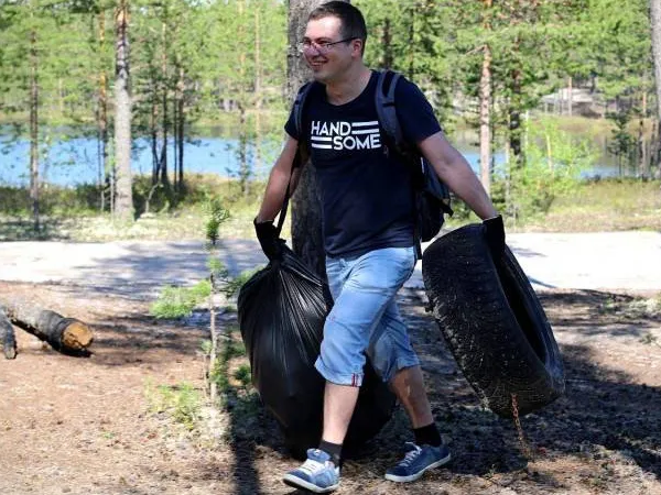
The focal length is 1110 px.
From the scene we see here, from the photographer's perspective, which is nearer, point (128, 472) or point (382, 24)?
point (128, 472)

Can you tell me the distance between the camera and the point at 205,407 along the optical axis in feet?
19.9

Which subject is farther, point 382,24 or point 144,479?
point 382,24

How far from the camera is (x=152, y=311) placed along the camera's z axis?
5.95m

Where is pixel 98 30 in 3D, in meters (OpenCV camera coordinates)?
(-7.09, -6.66, 33.97)

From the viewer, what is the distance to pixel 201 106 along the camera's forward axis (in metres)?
40.8

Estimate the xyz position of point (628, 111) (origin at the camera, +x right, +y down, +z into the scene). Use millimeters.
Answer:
(13531, -6179, 50741)

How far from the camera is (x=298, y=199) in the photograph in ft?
19.8

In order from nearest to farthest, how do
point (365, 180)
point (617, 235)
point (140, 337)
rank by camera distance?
point (365, 180), point (140, 337), point (617, 235)

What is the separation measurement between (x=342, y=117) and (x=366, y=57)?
87.6 ft

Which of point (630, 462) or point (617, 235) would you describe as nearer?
point (630, 462)

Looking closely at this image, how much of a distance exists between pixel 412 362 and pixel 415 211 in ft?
2.27

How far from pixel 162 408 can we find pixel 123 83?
21310 millimetres

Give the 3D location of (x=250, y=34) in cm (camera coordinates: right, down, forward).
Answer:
(-301, -802, 4187)

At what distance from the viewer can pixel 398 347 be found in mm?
4856

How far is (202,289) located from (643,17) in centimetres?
3341

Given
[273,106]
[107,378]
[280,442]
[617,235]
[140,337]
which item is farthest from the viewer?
[273,106]

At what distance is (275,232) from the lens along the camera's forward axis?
17.0ft

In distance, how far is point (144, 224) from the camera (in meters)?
25.7

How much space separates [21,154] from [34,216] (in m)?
28.9

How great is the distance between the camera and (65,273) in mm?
15025

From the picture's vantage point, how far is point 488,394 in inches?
182

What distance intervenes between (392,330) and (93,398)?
103 inches
